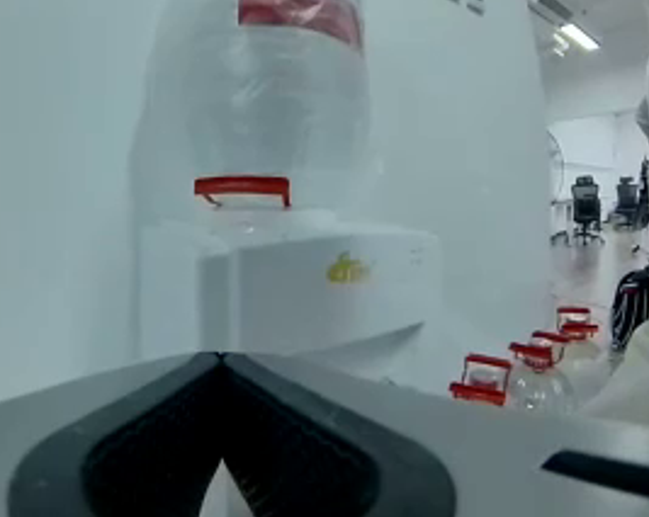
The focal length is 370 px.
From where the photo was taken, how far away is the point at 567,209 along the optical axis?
604.8 cm

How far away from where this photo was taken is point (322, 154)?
0.399 m

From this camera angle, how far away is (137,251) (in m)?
0.509

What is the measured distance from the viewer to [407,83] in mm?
821

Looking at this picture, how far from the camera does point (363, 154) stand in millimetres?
441

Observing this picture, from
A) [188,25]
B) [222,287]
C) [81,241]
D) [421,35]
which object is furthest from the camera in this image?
[421,35]

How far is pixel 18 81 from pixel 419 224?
0.858 m

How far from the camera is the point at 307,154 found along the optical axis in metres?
0.389

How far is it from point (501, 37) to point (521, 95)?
0.690 ft

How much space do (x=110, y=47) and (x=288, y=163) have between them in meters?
0.360

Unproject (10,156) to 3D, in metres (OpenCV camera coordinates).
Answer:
(-0.434, -0.125, 0.376)

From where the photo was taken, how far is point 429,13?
0.857 meters

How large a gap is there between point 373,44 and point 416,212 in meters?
0.402

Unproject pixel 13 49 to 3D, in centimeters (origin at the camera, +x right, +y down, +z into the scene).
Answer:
(-44.2, -28.7, 34.3)

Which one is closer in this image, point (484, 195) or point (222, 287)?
point (222, 287)

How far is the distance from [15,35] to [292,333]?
0.562 metres

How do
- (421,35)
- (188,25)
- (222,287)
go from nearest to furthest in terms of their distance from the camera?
(222,287)
(188,25)
(421,35)

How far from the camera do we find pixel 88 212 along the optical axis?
0.458 meters

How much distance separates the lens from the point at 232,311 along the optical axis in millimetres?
298

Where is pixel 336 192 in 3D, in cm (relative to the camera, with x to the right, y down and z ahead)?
(1.6, -7.8, 44.1)

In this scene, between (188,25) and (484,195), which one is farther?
(484,195)

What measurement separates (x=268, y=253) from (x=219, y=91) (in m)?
0.197
